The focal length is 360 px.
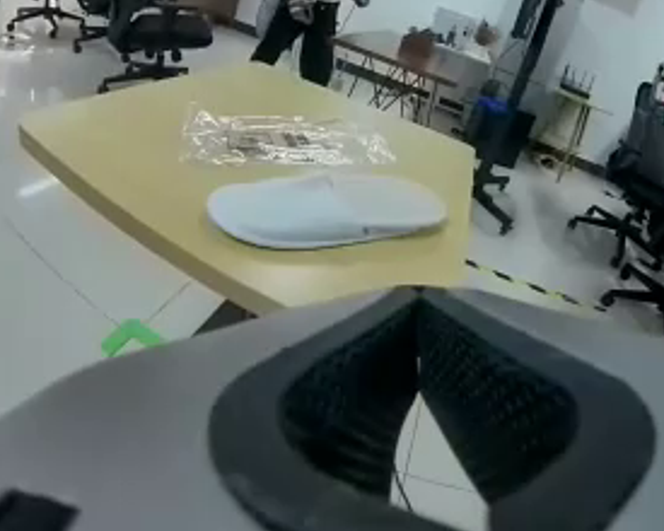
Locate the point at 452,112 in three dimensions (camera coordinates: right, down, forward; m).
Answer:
(1.215, -1.512, 3.348)

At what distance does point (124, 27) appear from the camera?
1647 millimetres

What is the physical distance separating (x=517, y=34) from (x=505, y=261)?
1139 mm

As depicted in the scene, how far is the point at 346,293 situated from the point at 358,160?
0.971 ft

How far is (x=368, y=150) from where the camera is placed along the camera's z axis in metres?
0.636

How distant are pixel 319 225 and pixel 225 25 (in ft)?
14.333

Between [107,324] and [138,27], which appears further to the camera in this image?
[138,27]

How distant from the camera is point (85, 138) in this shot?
0.441 meters

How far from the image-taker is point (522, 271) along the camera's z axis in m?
1.744

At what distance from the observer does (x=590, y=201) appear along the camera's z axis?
2574 millimetres

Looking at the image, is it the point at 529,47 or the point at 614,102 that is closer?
the point at 529,47

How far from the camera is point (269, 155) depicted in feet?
1.776

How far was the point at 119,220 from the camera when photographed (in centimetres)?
39.9

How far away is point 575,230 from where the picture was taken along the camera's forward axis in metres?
2.171

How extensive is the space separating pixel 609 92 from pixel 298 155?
359.9cm

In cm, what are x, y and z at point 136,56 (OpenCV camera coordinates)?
(-157.1, -142.2, 239.5)

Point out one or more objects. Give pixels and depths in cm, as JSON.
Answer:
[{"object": "bag", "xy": [286, 141], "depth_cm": 58.7}, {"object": "slipper", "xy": [327, 208], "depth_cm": 41.9}]

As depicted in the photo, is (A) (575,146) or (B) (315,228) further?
(A) (575,146)
